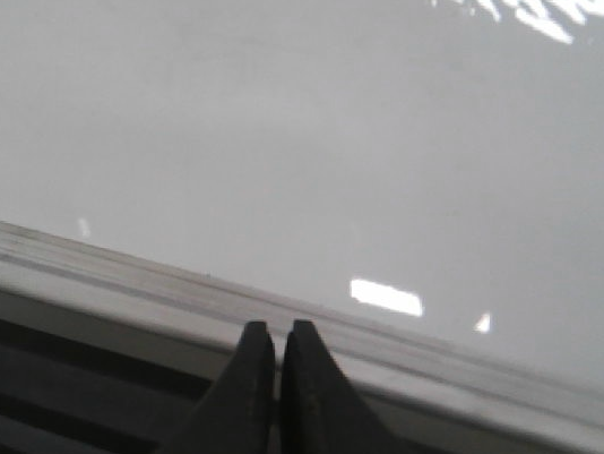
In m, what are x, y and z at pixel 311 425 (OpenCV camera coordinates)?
(0.001, 0.027, 0.078)

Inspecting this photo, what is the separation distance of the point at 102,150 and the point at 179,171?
3.1 centimetres

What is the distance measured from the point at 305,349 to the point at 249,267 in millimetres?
92

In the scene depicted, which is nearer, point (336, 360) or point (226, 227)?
point (336, 360)

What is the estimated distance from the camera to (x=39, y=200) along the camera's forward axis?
0.661 ft

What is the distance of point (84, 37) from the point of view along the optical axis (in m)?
0.212

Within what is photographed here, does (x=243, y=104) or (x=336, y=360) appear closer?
(x=336, y=360)

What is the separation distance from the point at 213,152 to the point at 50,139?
63 millimetres

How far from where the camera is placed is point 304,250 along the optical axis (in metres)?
0.191

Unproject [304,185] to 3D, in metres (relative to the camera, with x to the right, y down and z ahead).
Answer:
(0.001, -0.015, 0.195)

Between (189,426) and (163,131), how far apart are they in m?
0.146

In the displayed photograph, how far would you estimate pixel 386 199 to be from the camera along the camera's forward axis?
0.191 meters

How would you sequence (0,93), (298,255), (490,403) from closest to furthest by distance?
(490,403)
(298,255)
(0,93)

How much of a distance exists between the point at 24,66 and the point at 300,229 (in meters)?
0.126

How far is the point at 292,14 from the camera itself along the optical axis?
201 mm

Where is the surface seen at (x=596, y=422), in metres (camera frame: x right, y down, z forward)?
(0.086, 0.057, 0.170)

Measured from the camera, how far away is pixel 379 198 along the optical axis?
19.2cm

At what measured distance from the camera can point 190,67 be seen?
0.676ft

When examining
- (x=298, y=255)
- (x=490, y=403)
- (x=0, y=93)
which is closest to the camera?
(x=490, y=403)

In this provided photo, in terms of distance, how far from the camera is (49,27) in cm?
21.2

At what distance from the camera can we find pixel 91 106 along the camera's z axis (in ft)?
0.683

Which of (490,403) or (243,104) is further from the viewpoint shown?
(243,104)

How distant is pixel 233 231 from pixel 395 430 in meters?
0.081
